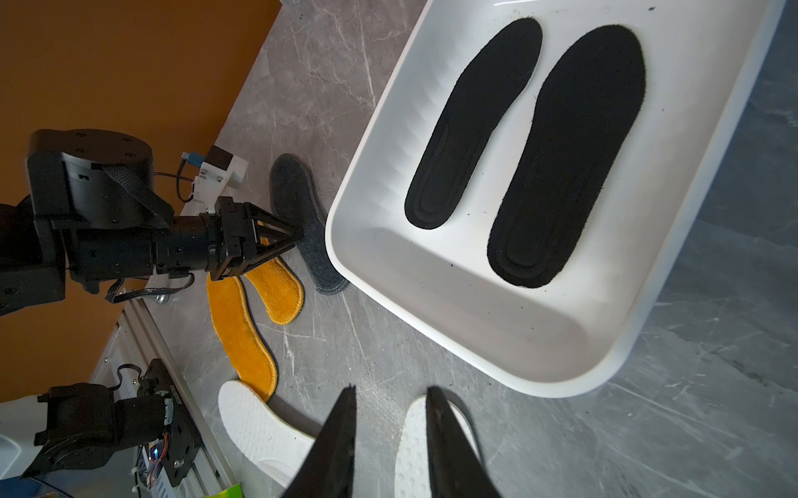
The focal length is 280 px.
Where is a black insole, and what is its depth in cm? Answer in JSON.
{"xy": [588, 104], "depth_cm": 24.5}
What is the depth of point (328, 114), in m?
0.440
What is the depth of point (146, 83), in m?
0.519
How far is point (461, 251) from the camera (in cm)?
27.9
